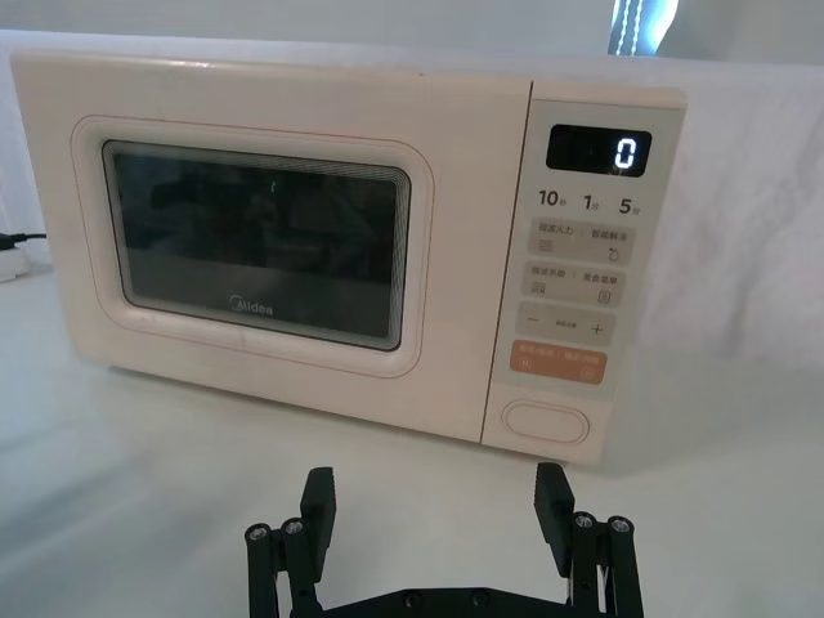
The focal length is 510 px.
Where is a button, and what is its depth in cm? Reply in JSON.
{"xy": [545, 421], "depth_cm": 34.0}
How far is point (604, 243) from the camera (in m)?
0.291
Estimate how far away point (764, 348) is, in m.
0.612
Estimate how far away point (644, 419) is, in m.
0.428
